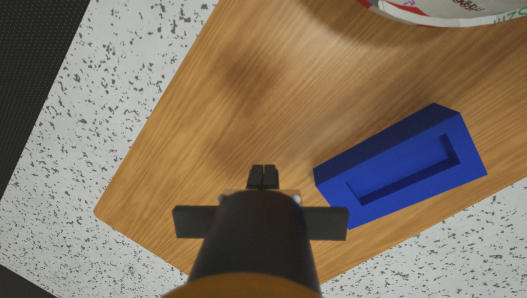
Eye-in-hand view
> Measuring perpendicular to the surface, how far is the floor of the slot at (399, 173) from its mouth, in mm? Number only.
12
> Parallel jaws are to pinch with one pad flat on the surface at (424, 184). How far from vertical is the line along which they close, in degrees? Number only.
0
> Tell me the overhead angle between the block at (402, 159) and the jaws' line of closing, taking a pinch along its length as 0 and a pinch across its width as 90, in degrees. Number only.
36
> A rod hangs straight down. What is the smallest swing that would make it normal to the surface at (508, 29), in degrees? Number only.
0
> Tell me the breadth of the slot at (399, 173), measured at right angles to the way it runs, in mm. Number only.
32
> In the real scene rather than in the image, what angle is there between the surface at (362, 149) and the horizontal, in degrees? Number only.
90
